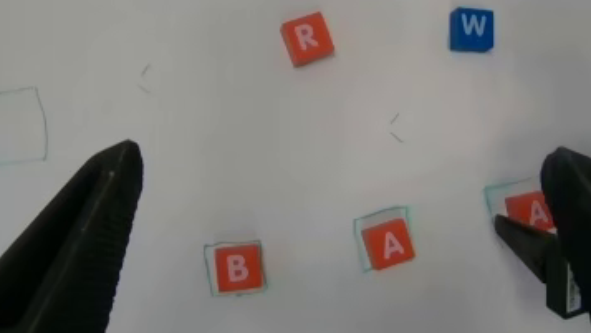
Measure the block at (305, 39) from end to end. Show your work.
Actual size ≈ 3.2 cm
Opposite edges: (286, 47), (328, 31)
Apparent size = √((328 − 286)² + (47 − 31)²) = 45 px
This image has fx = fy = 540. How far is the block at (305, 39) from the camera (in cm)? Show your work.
Distance from the camera = focal length × actual size ÷ apparent size = 540 × 3.2 ÷ 45 = 38.4 cm
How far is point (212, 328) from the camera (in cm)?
37.3
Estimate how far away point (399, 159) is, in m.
0.403
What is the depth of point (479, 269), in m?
0.408
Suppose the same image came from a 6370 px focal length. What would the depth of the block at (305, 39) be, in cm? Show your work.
Distance from the camera = focal length × actual size ÷ apparent size = 6370 × 3.2 ÷ 45 = 453.0 cm
